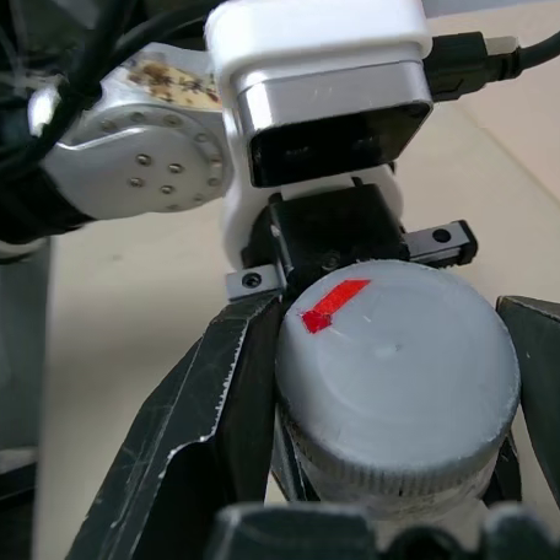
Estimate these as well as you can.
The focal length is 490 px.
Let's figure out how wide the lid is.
1.7 inches.

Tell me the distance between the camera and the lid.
3.4 inches.

